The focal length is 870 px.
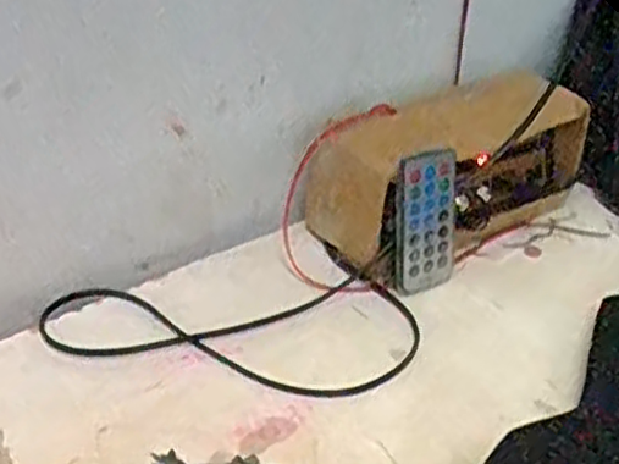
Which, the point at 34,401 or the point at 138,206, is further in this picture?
the point at 138,206

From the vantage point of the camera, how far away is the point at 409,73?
0.594 metres

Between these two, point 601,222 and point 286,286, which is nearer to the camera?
point 286,286

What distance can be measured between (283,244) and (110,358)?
0.135m

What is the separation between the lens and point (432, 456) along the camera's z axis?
0.429 metres

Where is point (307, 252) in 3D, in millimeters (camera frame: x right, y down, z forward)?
(-2, 13, 542)

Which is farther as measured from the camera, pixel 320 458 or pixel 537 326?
pixel 537 326

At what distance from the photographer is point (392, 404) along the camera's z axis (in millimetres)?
455

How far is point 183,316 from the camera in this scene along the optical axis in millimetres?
500

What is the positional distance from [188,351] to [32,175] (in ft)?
0.423

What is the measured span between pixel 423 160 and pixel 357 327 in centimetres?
10.4

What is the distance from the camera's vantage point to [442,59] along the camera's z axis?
24.06 inches

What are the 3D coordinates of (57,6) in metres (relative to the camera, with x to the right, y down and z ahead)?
(-0.121, -0.108, 0.415)

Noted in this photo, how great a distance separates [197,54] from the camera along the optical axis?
0.496 m

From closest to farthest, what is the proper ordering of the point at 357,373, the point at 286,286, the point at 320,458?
the point at 320,458 → the point at 357,373 → the point at 286,286

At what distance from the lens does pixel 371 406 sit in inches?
17.84

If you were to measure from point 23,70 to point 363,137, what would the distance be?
0.643ft

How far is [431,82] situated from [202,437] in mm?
306

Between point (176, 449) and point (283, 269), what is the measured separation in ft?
0.482

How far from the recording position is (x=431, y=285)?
1.747ft

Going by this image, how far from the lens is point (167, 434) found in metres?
0.435

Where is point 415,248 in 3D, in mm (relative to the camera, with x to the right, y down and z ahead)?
(64, 10, 521)

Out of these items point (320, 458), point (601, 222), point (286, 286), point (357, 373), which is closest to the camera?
point (320, 458)
